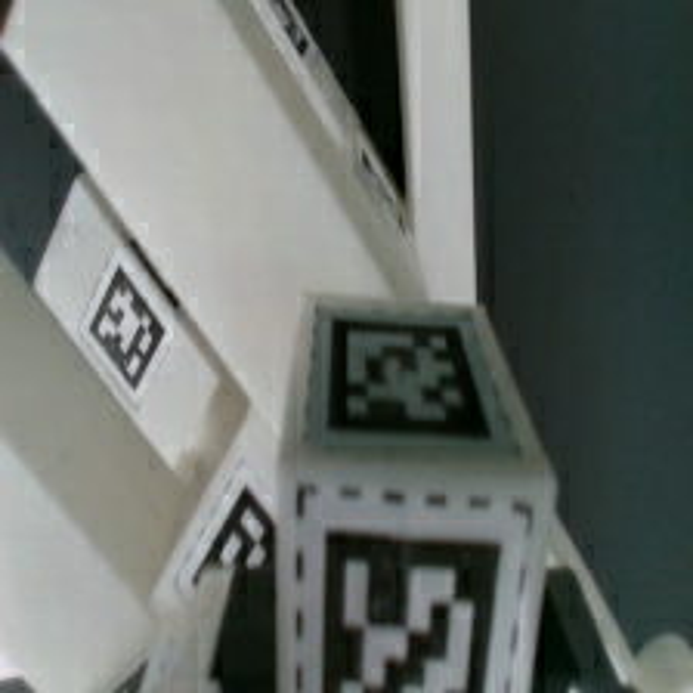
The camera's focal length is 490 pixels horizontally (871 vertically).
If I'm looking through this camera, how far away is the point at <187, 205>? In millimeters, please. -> ~95 millimeters
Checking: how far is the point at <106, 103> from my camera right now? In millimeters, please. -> ~91 millimeters
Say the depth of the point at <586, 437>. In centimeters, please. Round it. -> ~22 centimeters
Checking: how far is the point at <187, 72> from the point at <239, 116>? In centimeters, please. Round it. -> ~1 centimeter
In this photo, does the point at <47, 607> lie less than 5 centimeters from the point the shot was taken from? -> no
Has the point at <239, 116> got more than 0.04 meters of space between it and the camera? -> yes
